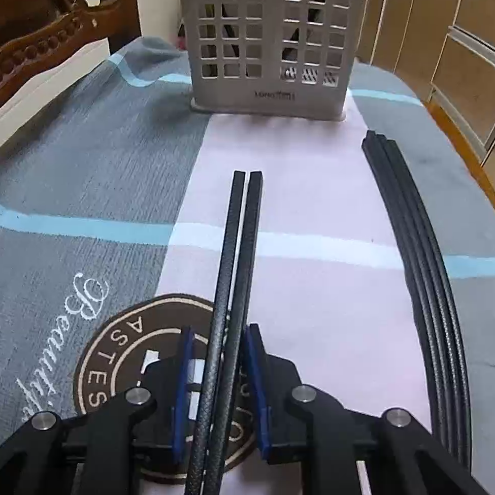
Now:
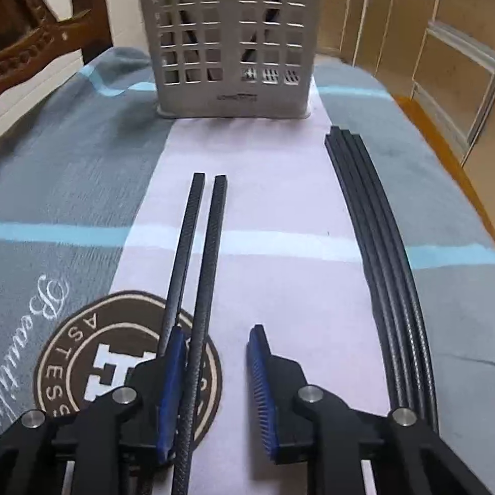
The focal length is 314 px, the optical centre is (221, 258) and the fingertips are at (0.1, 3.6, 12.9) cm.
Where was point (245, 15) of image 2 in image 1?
[288, 13]
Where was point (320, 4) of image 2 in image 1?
[361, 8]
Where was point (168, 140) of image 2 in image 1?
[205, 135]
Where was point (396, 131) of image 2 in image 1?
[429, 138]
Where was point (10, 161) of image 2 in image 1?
[36, 149]
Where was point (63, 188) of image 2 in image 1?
[96, 180]
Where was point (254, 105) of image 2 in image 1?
[291, 104]
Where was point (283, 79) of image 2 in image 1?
[321, 81]
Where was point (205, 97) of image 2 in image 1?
[243, 93]
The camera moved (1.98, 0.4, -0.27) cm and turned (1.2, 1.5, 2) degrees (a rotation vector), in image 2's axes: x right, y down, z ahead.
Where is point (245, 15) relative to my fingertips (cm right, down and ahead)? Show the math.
Same point in image 1: (288, 13)
Lens distortion: too large to triangulate
Depth ≈ 17.6 cm
Right of the camera ≈ 1.8 cm
Down from the camera ≈ -17.6 cm
From the fingertips = (right, down, depth) − fingertips = (1.8, -17.6, 17.6) − (0.1, 3.6, 12.9) = (1.7, -21.2, 4.7) cm
Between the fingers? no
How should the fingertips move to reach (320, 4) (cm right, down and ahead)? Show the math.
Same point in image 1: (361, 8)
Lens distortion: too large to triangulate
Depth ≈ 16.3 cm
Right of the camera ≈ 7.2 cm
Down from the camera ≈ -18.4 cm
From the fingertips = (right, down, depth) − fingertips = (7.2, -18.4, 16.3) − (0.1, 3.6, 12.9) = (7.1, -22.0, 3.4) cm
Between the fingers? no
